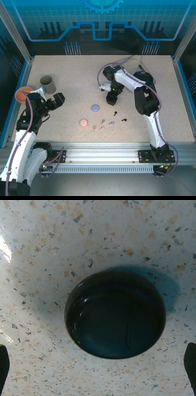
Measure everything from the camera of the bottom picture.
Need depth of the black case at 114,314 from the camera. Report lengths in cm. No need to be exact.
8 cm
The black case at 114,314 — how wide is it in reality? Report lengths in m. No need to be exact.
0.05 m
